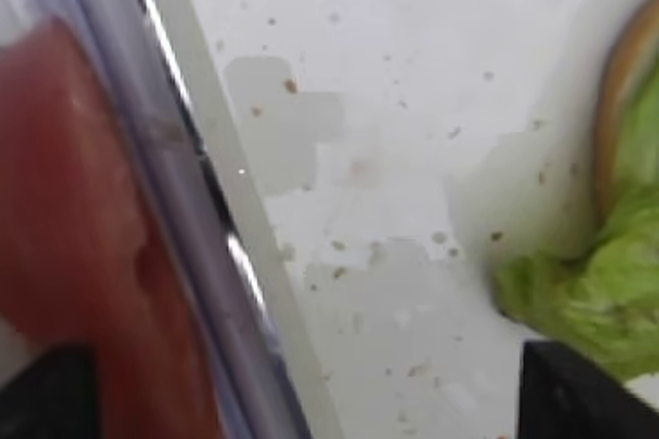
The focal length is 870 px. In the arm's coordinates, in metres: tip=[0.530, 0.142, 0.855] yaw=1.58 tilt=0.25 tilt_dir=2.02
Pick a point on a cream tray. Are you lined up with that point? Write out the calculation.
Cream tray: at (347, 238)
Where the gripper would land: (229, 245)
Gap right in the picture ~ 0.027 m
Gap up in the picture ~ 0.000 m
Picture right, in the arm's axes = (cos(yaw), sin(yaw)) = (cos(1.58), sin(1.58)) = (-0.009, 1.000)
Picture up, in the arm's axes = (-sin(yaw), cos(yaw)) = (-1.000, -0.009)
Move = gap right * picture right + gap up * picture up = 0.027 * (-0.009, 1.000) + 0.000 * (-1.000, -0.009) = (0.000, 0.027) m
Target = tip + move = (0.530, 0.142) + (0.000, 0.027) = (0.530, 0.169) m
Distance to move = sqrt(0.000**2 + 0.027**2) = 0.027 m
Lined up (within 0.02 m)? 0.027 >= 0.02, so no
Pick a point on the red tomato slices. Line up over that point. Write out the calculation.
Red tomato slices: at (61, 266)
Where the gripper would land: (229, 245)
Gap right in the picture ~ -0.032 m
Gap up in the picture ~ 0.019 m (as if seen from straight overhead; perspective puts the point's pixel below the landing spot)
Picture right, in the arm's axes = (cos(yaw), sin(yaw)) = (cos(1.58), sin(1.58)) = (-0.009, 1.000)
Picture up, in the arm's axes = (-sin(yaw), cos(yaw)) = (-1.000, -0.009)
Move = gap right * picture right + gap up * picture up = -0.032 * (-0.009, 1.000) + 0.019 * (-1.000, -0.009) = (-0.019, -0.032) m
Target = tip + move = (0.530, 0.142) + (-0.019, -0.032) = (0.511, 0.110) m
Distance to move = sqrt((-0.019)**2 + (-0.032)**2) = 0.037 m
Lined up already (within 0.02 m)? 0.037 >= 0.02, so no
